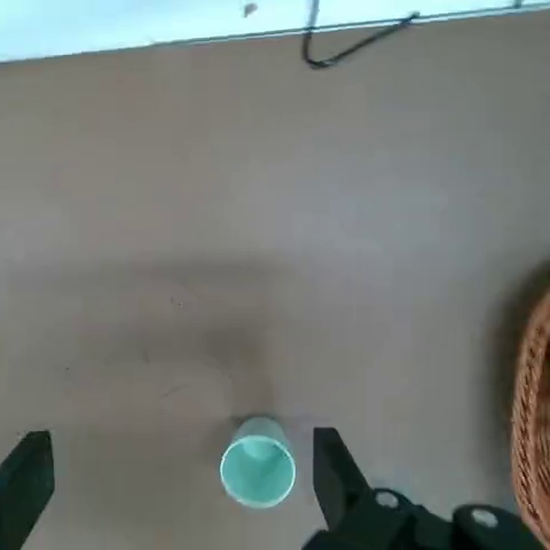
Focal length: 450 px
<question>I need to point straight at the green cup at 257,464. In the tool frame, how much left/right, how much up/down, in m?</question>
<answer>Shift 0.061 m to the right and 0.205 m down.</answer>
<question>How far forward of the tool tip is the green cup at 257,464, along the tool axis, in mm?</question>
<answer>Around 339 mm to go.</answer>
